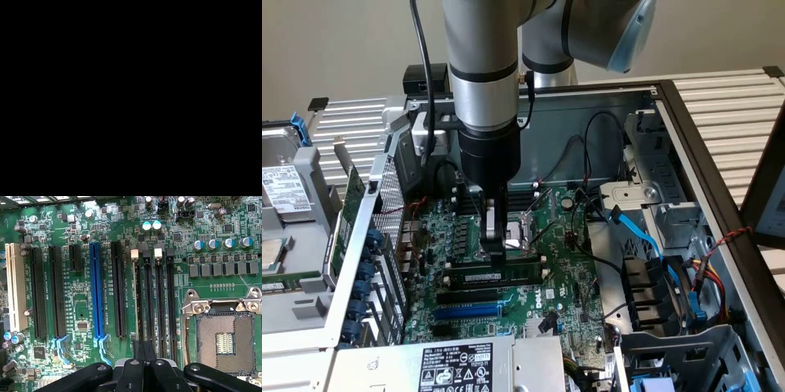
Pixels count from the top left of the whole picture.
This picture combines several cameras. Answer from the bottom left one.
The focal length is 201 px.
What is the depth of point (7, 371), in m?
0.20
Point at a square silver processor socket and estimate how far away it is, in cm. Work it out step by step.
Pixel: (227, 333)
Opposite edges: (199, 343), (253, 343)
Size in the image = 253 − 199 = 54 px
Actual size ≈ 4.7 cm
Distance = focal length × actual size / size in the image = 201 × 4.7 / 54 = 17.5 cm
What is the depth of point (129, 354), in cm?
19.4
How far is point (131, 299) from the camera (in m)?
0.19
